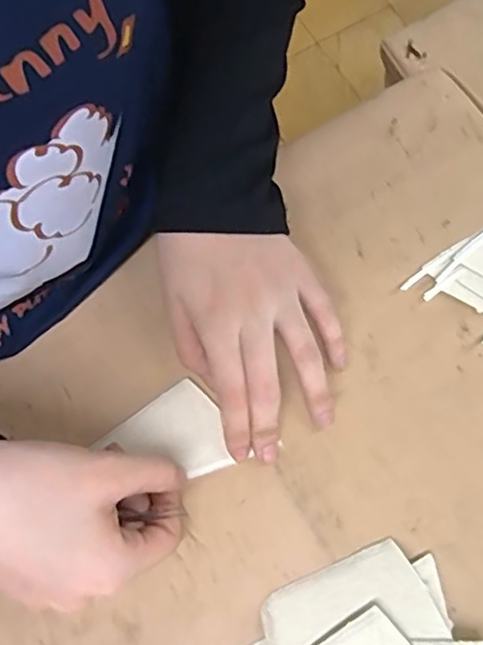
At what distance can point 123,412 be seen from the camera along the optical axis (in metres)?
0.368

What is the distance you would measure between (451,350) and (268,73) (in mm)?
199

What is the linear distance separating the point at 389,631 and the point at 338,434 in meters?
0.104

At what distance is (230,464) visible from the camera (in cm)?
34.7

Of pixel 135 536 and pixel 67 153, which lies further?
pixel 135 536

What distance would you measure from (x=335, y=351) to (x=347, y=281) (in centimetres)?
4.9

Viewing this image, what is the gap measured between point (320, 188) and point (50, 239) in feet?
0.563

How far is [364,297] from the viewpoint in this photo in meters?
0.367

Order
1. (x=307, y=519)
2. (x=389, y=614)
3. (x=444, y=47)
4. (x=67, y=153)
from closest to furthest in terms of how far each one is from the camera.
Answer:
(x=67, y=153), (x=389, y=614), (x=307, y=519), (x=444, y=47)

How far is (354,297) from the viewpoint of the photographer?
0.367 meters

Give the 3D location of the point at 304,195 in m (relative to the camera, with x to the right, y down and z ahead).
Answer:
(0.042, -0.082, 0.390)

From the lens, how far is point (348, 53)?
49.54 inches

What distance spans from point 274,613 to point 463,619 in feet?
0.327

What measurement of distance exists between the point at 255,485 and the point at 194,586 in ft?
0.201

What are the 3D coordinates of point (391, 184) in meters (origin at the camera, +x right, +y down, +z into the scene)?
(0.098, -0.090, 0.388)

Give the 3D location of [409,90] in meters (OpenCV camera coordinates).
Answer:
(0.114, -0.157, 0.403)

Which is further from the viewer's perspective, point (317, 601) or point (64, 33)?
point (317, 601)

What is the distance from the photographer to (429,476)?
13.04 inches

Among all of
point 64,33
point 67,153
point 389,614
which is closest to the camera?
point 64,33

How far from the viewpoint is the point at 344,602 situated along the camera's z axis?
309mm

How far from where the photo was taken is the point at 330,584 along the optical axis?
1.036ft

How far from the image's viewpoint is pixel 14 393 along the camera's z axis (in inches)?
14.87

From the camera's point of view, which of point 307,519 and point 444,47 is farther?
point 444,47
